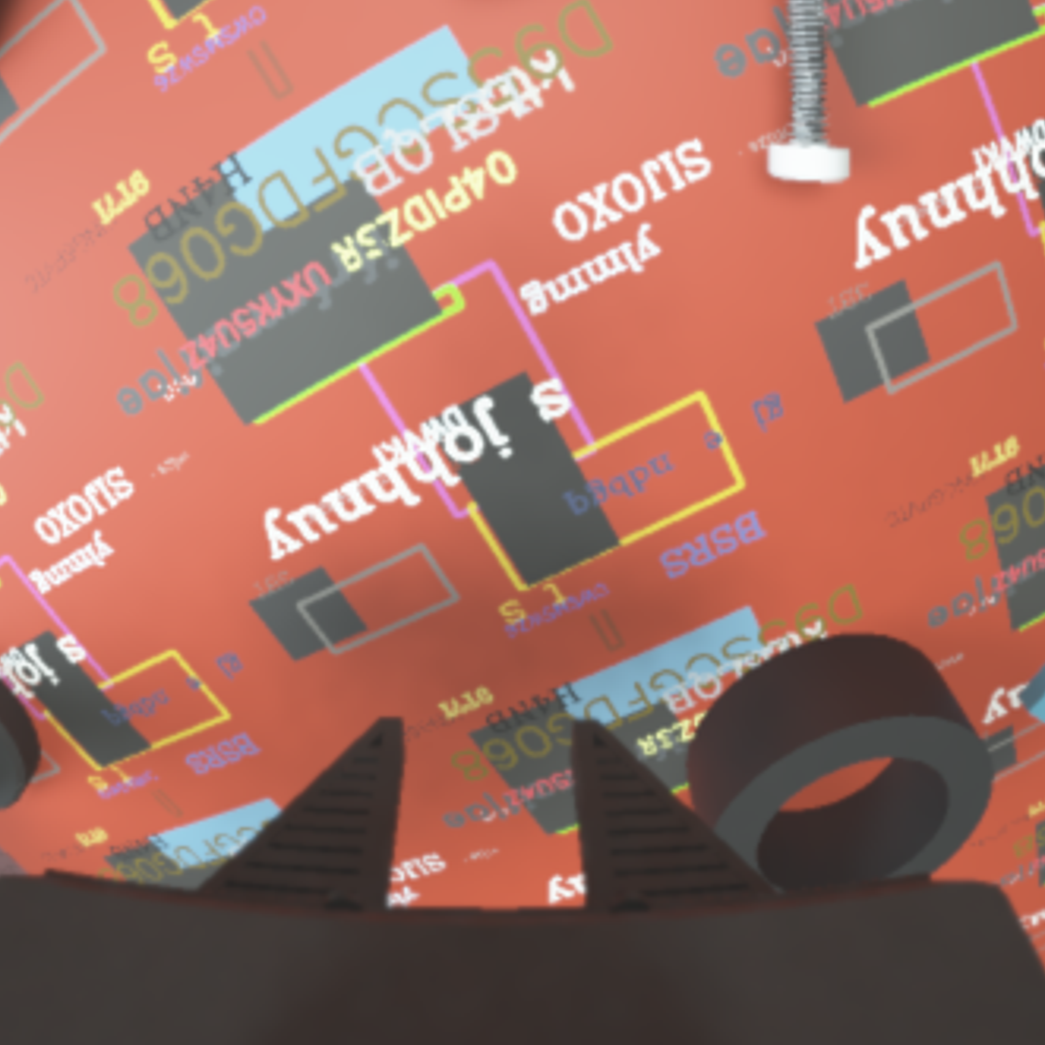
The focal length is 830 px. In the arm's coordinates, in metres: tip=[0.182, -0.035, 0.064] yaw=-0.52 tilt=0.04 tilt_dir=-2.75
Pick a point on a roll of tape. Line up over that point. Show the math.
Roll of tape: pixel (822, 730)
Where the gripper would land: (498, 447)
Error right in the picture: about 0.106 m
Error up in the picture: about -0.077 m
Picture right, in the arm's axes = (cos(yaw), sin(yaw)) = (cos(-0.52), sin(-0.52)) = (0.868, -0.497)
Picture up, in the arm's axes = (-sin(yaw), cos(yaw)) = (0.497, 0.868)
Move = error right * picture right + error up * picture up = 0.106 * (0.868, -0.497) + (-0.077) * (0.497, 0.868) = (0.054, -0.120) m
New position = tip + move = (0.182, -0.035) + (0.054, -0.120) = (0.236, -0.155) m
Distance to move = sqrt(0.054^2 + (-0.120)^2) = 0.132 m
Lined up before moving (within 0.02 m)? 0.132 >= 0.02, so no
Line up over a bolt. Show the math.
Bolt: pixel (806, 55)
Where the gripper would land: (498, 447)
Error right in the picture: about 0.081 m
Error up in the picture: about 0.121 m
Picture right, in the arm's axes = (cos(yaw), sin(yaw)) = (cos(-0.52), sin(-0.52)) = (0.868, -0.497)
Picture up, in the arm's axes = (-sin(yaw), cos(yaw)) = (0.497, 0.868)
Move = error right * picture right + error up * picture up = 0.081 * (0.868, -0.497) + 0.121 * (0.497, 0.868) = (0.130, 0.065) m
New position = tip + move = (0.182, -0.035) + (0.130, 0.065) = (0.312, 0.030) m
Distance to move = sqrt(0.130^2 + 0.065^2) = 0.145 m
Lined up before moving (within 0.02 m)? 0.145 >= 0.02, so no
